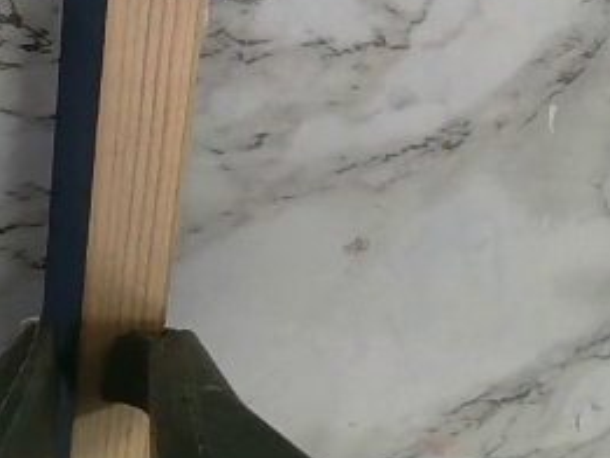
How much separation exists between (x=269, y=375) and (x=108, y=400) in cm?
5.1

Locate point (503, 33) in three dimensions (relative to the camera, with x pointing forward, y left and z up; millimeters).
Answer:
(187, -38, 38)

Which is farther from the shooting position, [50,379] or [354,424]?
[354,424]

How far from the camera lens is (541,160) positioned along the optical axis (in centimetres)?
20.7

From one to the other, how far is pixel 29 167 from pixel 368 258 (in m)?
0.076

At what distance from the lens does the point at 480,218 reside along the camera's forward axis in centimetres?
20.5

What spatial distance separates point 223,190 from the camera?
0.166m

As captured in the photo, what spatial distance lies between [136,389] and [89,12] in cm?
5.9

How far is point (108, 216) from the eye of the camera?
0.134m

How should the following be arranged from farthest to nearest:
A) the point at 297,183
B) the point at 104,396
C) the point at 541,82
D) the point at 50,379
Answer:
the point at 541,82 > the point at 297,183 > the point at 104,396 > the point at 50,379

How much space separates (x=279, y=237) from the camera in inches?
6.98

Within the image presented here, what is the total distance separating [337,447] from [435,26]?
95 millimetres

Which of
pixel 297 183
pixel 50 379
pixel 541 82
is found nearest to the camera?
pixel 50 379

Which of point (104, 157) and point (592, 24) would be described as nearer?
point (104, 157)

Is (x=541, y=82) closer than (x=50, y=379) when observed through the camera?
No

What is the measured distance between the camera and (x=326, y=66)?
0.550 feet

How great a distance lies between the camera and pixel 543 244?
21.9 centimetres

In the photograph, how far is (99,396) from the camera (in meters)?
0.146

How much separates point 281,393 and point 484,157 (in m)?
0.065

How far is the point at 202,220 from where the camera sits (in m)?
0.166

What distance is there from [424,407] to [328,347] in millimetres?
38

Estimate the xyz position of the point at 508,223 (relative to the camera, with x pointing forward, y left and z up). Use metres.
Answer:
(0.210, -0.043, 0.001)

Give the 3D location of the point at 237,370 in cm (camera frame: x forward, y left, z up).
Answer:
(18.6, 1.4, -2.9)
